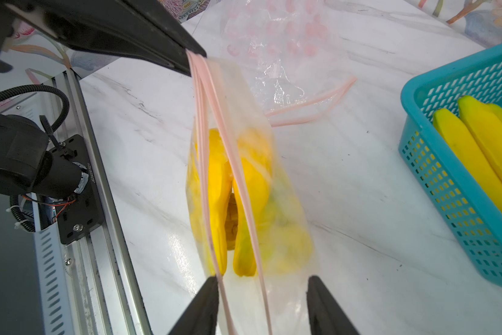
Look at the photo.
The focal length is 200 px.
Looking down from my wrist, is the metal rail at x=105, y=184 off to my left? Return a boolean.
True
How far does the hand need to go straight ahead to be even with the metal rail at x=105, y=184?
10.2 inches.
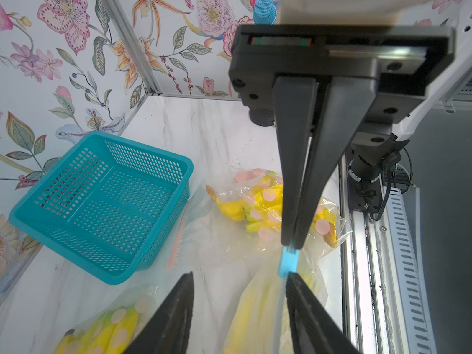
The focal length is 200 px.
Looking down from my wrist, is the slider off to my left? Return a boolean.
False
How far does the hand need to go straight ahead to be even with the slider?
0.3 inches.
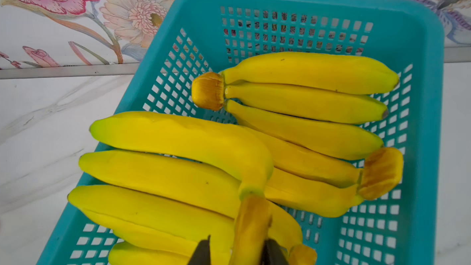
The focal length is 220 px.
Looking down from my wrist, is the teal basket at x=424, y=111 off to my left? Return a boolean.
False
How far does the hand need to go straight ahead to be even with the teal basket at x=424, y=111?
3.6 inches.
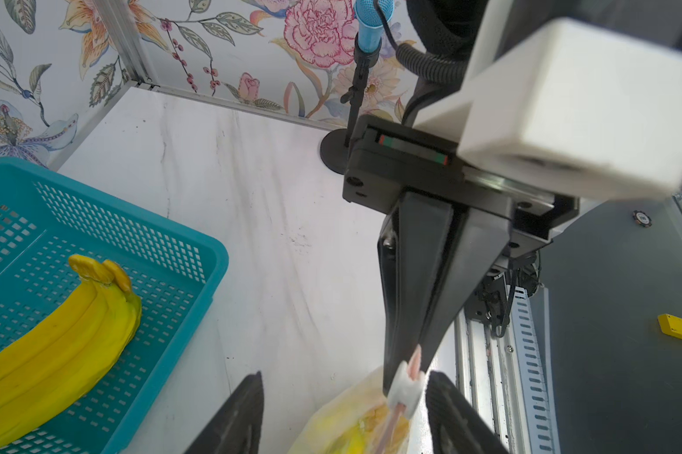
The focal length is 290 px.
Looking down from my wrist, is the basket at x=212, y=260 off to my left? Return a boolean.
True
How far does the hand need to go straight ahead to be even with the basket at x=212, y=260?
9.8 inches.
